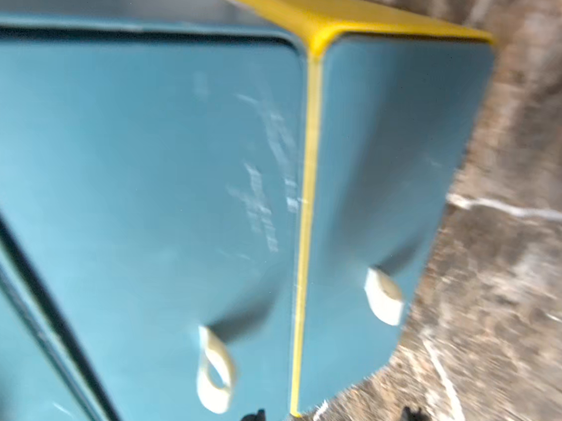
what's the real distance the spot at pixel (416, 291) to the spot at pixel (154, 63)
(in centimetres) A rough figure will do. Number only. 16
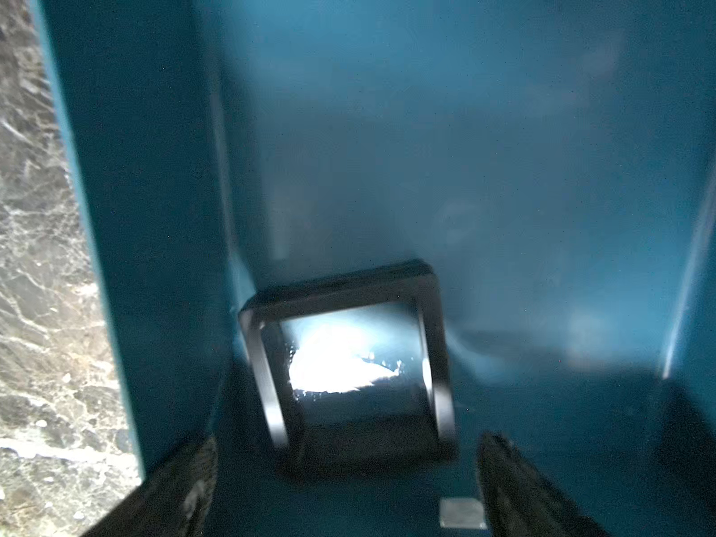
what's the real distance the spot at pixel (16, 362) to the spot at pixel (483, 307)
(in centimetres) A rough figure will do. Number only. 21
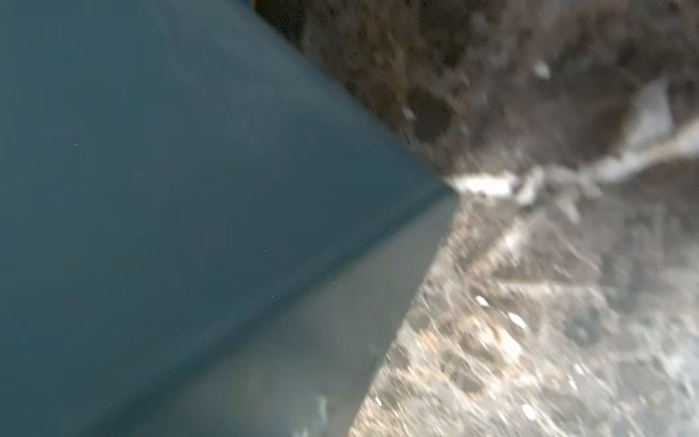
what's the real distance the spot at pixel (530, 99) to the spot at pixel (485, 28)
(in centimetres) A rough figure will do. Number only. 2
